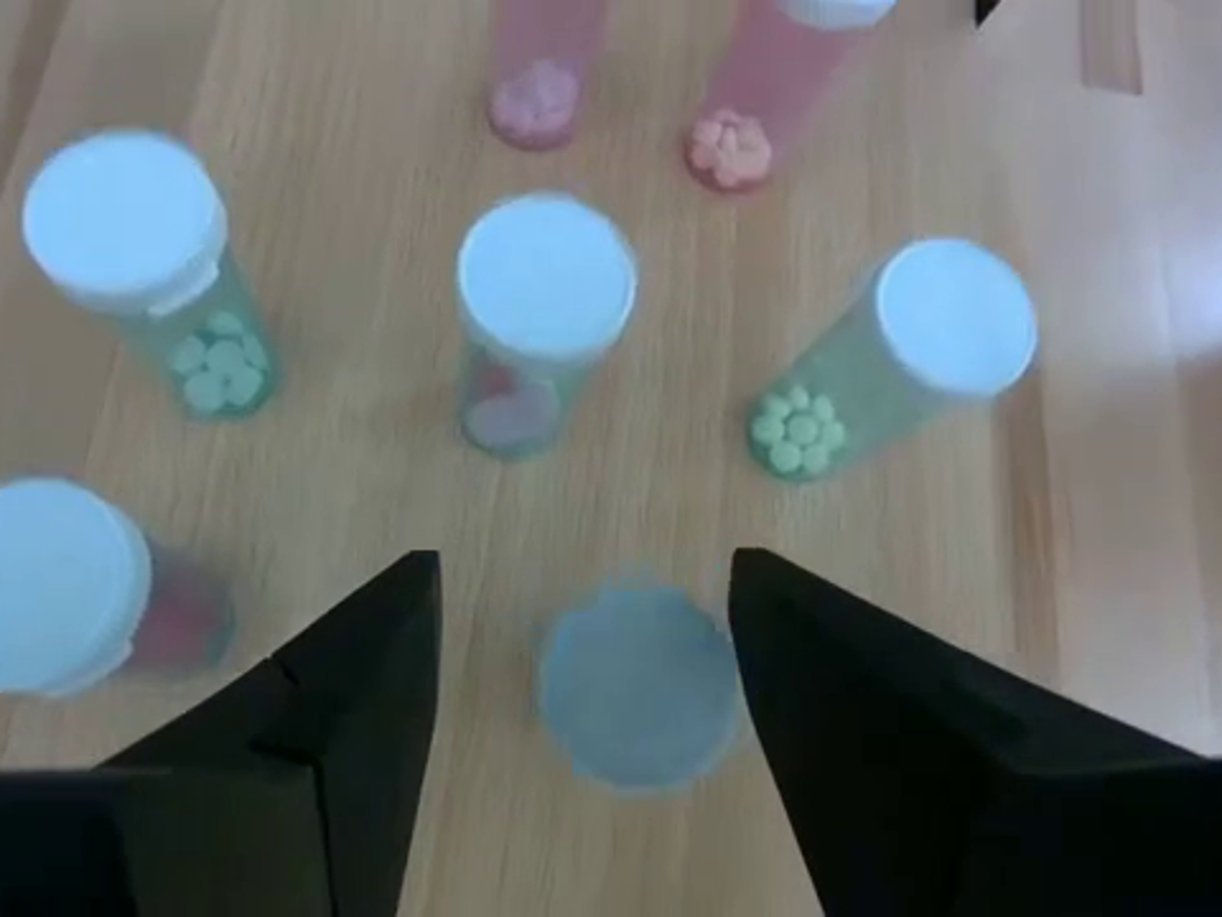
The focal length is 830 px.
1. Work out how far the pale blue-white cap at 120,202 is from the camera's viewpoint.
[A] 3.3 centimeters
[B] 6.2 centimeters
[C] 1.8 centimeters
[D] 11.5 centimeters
[D]
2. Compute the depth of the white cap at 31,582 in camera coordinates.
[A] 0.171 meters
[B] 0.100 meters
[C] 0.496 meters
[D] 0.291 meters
[B]
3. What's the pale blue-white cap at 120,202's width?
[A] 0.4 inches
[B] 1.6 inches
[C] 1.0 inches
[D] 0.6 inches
[C]
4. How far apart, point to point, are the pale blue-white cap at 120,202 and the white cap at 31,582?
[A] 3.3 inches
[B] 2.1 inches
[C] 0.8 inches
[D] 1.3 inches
[B]
